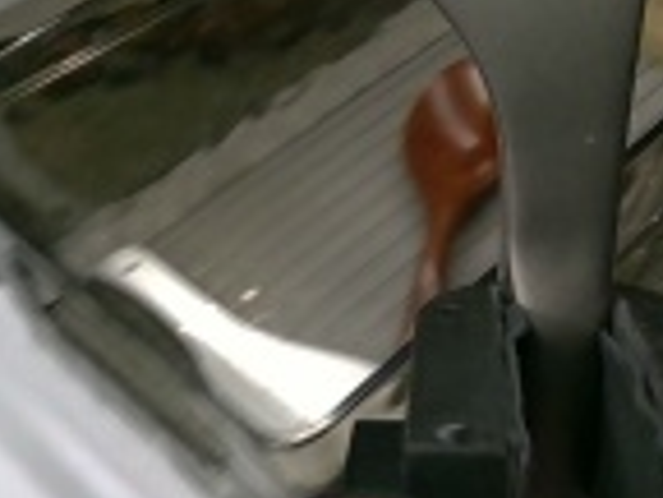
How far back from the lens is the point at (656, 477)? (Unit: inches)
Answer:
3 in.
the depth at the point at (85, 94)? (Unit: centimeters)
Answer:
33 cm.
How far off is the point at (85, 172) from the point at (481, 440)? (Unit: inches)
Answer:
11 in.
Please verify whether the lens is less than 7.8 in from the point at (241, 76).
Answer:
Nope.
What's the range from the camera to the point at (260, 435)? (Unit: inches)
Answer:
8 in.
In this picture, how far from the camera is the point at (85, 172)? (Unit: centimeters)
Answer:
34 cm.
